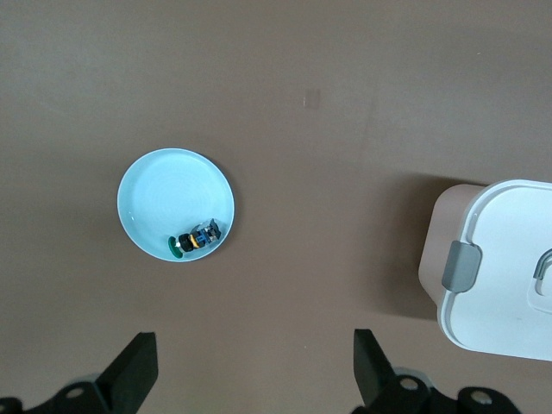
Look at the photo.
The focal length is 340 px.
The range from the camera to the surface at 327,78 is 51.1 centimetres.
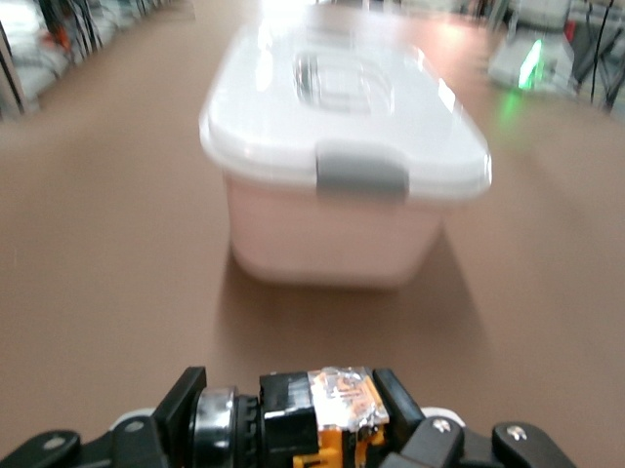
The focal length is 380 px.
The range from the camera to the surface at 391,208 is 28.4 centimetres.
